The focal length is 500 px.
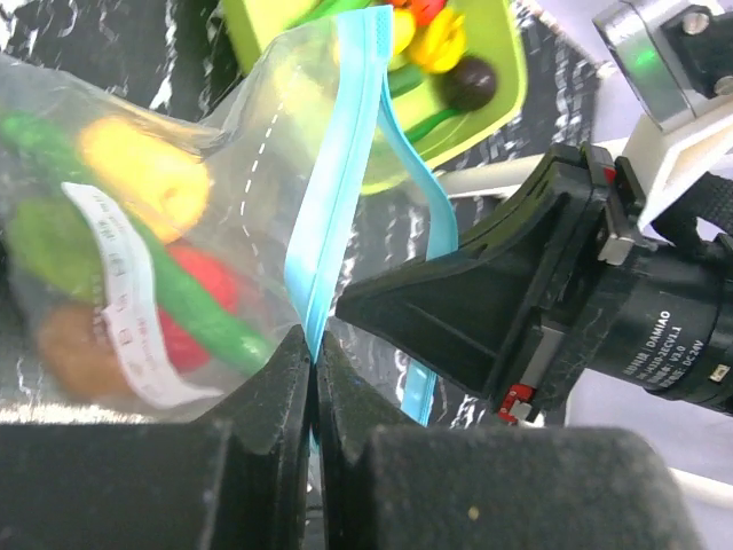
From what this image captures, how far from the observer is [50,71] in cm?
35.3

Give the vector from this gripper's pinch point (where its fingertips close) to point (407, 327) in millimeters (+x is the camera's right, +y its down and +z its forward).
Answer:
(34, 4, 78)

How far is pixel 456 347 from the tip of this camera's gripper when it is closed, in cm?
8.9

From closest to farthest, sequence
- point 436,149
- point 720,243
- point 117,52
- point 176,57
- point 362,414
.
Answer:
point 362,414 < point 720,243 < point 117,52 < point 176,57 < point 436,149

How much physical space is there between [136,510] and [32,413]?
407mm

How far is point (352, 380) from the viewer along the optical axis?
0.10 metres

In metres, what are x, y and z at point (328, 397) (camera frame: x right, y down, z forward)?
(-0.007, 0.023, 0.092)

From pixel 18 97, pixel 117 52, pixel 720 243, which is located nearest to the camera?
pixel 720 243

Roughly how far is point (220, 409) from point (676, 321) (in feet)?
0.54

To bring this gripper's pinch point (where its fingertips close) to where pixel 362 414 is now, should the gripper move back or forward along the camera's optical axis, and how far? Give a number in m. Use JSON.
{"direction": "back", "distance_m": 0.065}

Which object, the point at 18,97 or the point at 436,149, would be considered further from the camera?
the point at 436,149

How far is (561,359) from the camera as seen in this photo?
18.5 cm

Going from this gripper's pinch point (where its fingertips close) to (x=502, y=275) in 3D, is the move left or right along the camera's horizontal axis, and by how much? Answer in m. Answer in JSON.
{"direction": "right", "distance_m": 0.067}

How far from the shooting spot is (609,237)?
0.523ft

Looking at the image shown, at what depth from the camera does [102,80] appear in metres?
0.38

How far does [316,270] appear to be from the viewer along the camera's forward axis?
129 millimetres

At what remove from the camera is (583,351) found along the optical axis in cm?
18.3

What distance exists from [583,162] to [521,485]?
0.18 m

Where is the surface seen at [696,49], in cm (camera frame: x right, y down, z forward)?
(9.2, -6.3, 14.7)

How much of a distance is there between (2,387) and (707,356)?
1.365 ft

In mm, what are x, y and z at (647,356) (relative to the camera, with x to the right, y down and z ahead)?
(100, 29, 185)

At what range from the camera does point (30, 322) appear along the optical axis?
13.59 inches

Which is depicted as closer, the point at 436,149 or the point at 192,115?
the point at 192,115

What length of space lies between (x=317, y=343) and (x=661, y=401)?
837 mm

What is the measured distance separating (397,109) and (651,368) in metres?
0.47

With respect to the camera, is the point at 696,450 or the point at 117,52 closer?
the point at 117,52

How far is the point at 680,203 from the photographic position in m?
0.18
